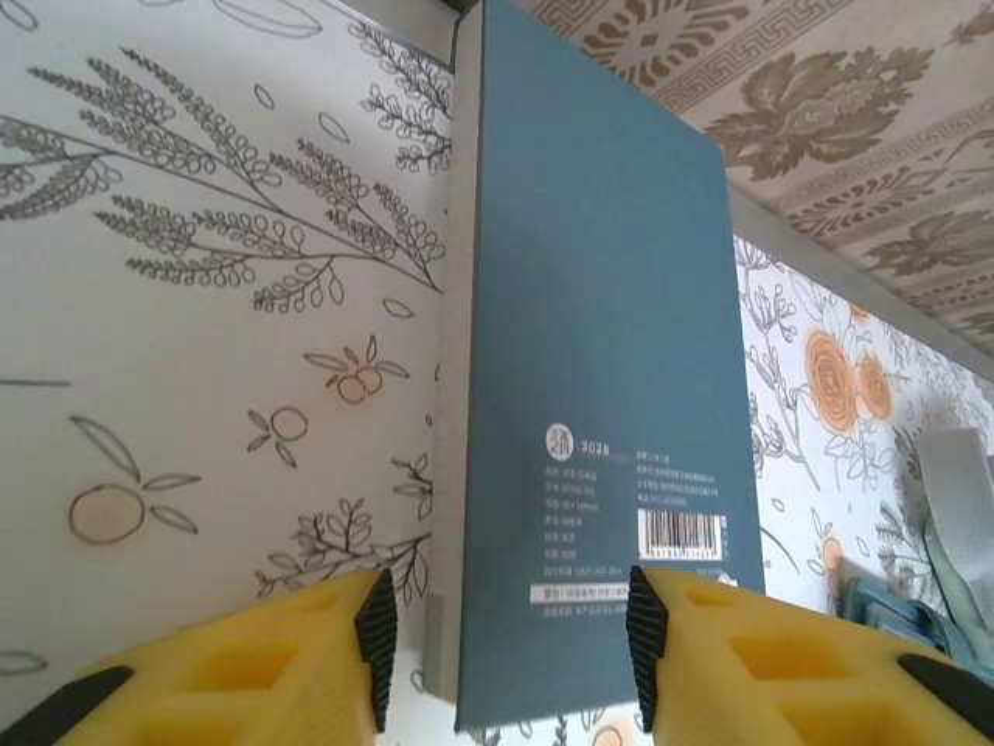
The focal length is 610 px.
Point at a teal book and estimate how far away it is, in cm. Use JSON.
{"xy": [595, 446], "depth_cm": 12.3}
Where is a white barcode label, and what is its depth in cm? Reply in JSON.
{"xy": [671, 535], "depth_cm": 13.1}
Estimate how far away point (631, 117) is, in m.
0.155
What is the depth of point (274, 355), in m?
0.100
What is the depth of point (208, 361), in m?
0.094
